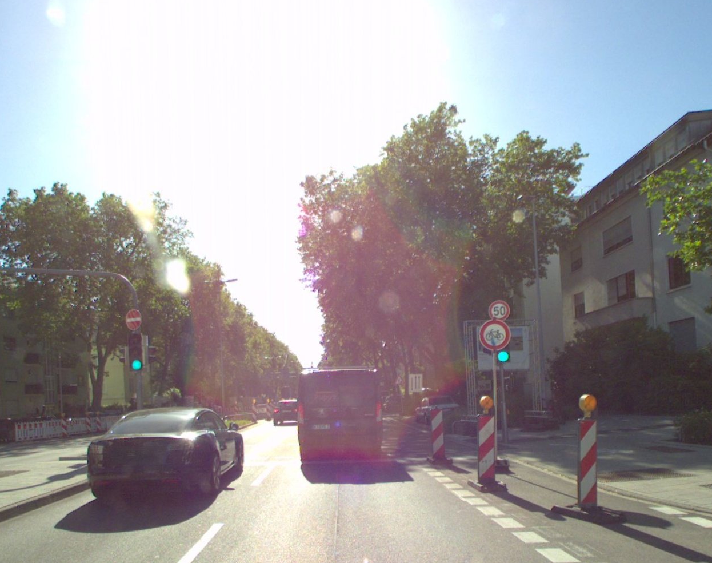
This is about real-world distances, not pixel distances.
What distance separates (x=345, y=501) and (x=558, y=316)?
4367 centimetres

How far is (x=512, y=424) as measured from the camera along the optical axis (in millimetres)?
21095

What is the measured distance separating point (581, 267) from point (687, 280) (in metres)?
10.5

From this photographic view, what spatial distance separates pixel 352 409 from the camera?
12.4m

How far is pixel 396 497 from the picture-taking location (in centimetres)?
778

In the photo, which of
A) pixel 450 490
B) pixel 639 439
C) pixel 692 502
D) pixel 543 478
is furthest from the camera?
pixel 639 439

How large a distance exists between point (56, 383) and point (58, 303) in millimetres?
17501

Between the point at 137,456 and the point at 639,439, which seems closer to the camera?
the point at 137,456

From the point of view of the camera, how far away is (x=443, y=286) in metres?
32.4

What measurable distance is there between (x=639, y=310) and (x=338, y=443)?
880 inches

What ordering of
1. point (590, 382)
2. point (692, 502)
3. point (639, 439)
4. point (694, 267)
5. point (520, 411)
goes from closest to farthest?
1. point (692, 502)
2. point (694, 267)
3. point (639, 439)
4. point (520, 411)
5. point (590, 382)

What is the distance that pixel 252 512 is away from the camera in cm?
696

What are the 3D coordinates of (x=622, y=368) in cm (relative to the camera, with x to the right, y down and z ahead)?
(1108, 369, 2350)

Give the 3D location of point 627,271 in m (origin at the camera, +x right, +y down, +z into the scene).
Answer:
(15.02, -0.28, 32.40)

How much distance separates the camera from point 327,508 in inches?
275

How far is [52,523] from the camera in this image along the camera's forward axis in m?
6.43

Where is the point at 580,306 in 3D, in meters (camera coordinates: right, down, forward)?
(15.62, 1.99, 39.98)

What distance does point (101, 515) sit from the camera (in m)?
6.94

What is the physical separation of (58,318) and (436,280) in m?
32.0

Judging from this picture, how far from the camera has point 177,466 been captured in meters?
7.40

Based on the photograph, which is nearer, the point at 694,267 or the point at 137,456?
the point at 137,456

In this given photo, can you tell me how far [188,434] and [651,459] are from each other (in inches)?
354

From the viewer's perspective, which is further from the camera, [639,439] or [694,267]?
[639,439]
